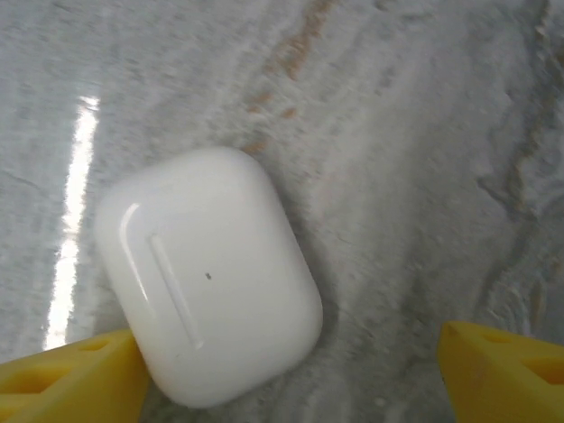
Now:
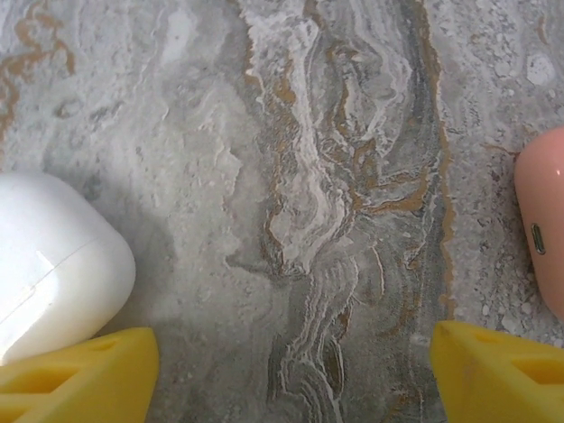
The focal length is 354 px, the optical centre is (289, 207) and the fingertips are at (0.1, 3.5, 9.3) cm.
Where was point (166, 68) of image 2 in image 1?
[474, 1]
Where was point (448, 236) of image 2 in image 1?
out of view
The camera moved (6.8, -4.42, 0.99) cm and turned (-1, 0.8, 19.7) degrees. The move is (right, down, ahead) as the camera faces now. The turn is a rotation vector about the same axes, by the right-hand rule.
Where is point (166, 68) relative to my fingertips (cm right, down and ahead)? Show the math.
In image 1: (474, 1)
Lens distortion: small
Corrected for the turn = (474, 1) rotated by (1, -0.8, -19.7) degrees = (388, -56)
Disparity in x = 388 − 166 = 222 px
Pixels from centre = 388 − 289 = 99 px
Depth = (focal length × move right − pixels from centre × move ahead) / disparity = (354 × 6.8 − 99 × 0.99) / 222 = (2407.2 − 98.01) / 222 = 2309.19 / 222 = 10.4 cm
Right of the camera = (x − centre x) × depth / focal length = (166 − 289) × 10.4 / 354 = -3.6 cm
Down from the camera = (y − centre y) × depth / focal length = (68 − 207) × 10.4 / 354 = -4.1 cm
From the fingertips = (right, down, depth) − fingertips = (-3.6, -4.1, 10.4) − (0.1, 3.5, 9.3) = (-3.7, -7.6, 1.1) cm
Between the fingers? no
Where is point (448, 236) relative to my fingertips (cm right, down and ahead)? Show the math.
In image 1: out of view, so can't triangulate
Depth by eye ≈ 10.7 cm
Right of the camera = (x − centre x) × depth / focal length = (448 − 289) × 10.7 / 354 = 4.8 cm
Down from the camera = (y − centre y) × depth / focal length = (236 − 207) × 10.7 / 354 = 0.9 cm
From the fingertips = (right, down, depth) − fingertips = (4.8, 0.9, 10.7) − (0.1, 3.5, 9.3) = (4.7, -2.6, 1.4) cm
Between the fingers? no
